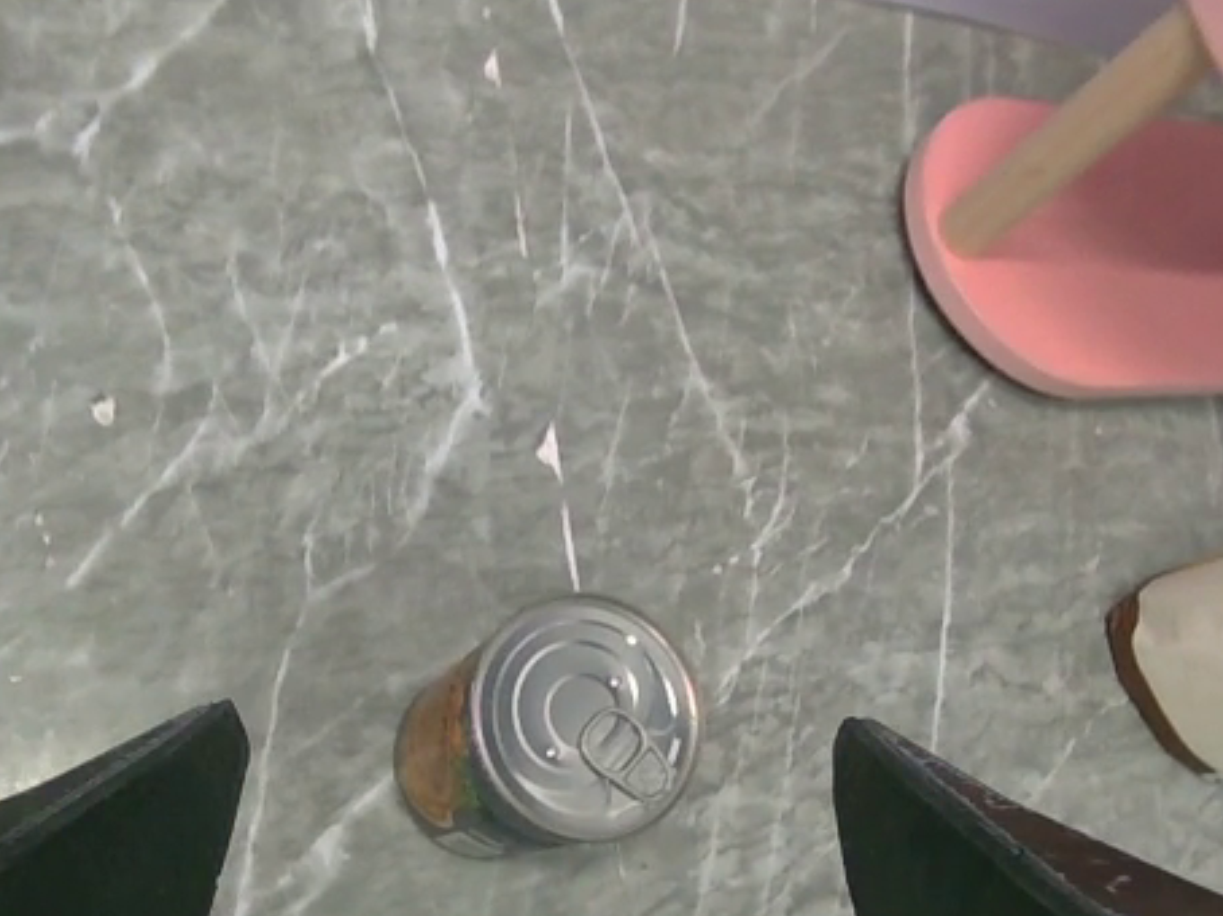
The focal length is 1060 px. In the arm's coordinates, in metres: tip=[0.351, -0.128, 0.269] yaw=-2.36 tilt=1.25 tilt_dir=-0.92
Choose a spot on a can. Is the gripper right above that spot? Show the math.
Can: pixel (558, 723)
Going straight down, the gripper lands at: (289, 881)
Offset right in the image ≈ 0.059 m
Offset up in the image ≈ 0.039 m
Image right, in the arm's axes = (cos(yaw), sin(yaw)) = (cos(-2.36), sin(-2.36)) = (-0.710, -0.704)
Image up, in the arm's axes = (-sin(yaw), cos(yaw)) = (0.704, -0.710)
Move = offset right * image right + offset up * image up = 0.059 * (-0.710, -0.704) + 0.039 * (0.704, -0.710) = (-0.014, -0.069) m
Target = tip + move = (0.351, -0.128) + (-0.014, -0.069) = (0.337, -0.197) m
Distance to move = sqrt((-0.014)^2 + (-0.069)^2) = 0.070 m
Lined up (within 0.02 m)? 0.070 >= 0.02, so no
